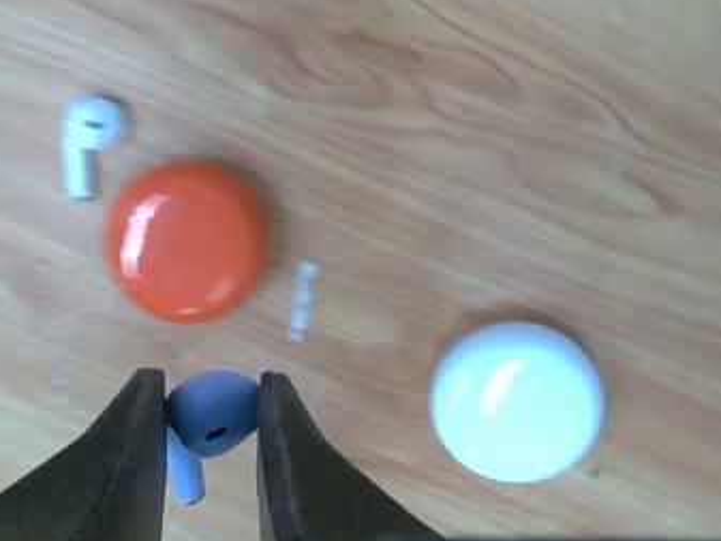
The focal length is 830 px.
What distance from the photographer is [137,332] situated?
0.269 meters

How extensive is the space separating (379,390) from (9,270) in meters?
0.129

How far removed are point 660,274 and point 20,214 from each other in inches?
7.82

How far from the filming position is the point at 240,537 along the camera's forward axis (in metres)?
0.288

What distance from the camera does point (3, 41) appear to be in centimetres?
24.6

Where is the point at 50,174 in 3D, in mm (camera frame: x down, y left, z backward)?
(-31, 99, -257)

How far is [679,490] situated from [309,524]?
0.224 metres

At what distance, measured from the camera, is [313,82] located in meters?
0.246

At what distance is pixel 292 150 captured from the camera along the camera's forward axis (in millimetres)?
252

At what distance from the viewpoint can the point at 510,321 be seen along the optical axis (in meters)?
0.262

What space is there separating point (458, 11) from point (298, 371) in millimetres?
119

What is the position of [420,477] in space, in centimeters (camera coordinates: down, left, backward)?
(6.8, -1.9, -27.8)

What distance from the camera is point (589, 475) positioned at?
0.902ft

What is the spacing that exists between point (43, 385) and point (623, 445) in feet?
0.628

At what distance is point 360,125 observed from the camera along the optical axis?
0.816 ft

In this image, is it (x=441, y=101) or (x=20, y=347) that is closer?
(x=441, y=101)

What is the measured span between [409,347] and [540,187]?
6.3cm

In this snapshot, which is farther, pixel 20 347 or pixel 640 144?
pixel 20 347

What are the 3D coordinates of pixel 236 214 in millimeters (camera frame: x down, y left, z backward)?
(-16, 36, -238)

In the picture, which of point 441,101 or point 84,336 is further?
point 84,336

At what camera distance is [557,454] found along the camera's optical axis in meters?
0.251
